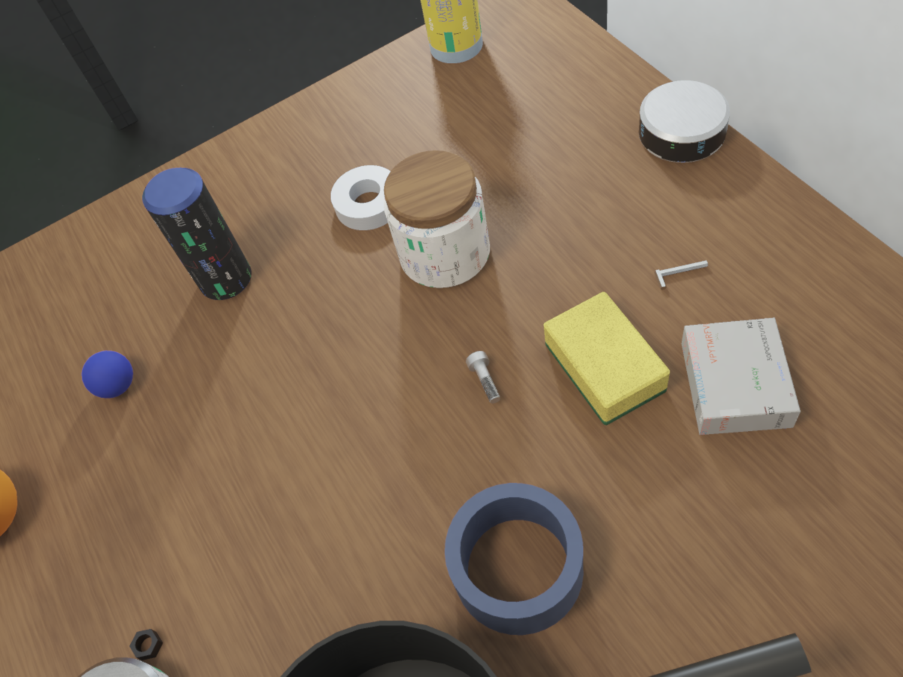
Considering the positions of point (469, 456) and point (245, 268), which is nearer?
point (469, 456)

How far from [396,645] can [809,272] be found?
18.60 inches

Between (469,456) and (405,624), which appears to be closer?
(405,624)

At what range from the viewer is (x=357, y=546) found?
2.188 feet

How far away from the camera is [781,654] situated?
0.471m

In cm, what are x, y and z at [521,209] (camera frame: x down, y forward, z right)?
(-12.6, 82.7, 6.9)

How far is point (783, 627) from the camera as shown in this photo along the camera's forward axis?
0.593 metres

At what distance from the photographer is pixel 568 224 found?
0.809 metres

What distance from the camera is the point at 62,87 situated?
8.009ft

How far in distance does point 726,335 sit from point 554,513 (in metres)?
0.212

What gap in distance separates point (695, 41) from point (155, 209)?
2.277 feet

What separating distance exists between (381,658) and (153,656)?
18.0cm

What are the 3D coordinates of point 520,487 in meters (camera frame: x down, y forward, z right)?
(0.109, 0.624, 0.051)

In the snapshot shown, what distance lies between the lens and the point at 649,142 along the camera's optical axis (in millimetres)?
829

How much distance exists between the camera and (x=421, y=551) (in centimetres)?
65.8

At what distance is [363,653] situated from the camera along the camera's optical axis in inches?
22.77
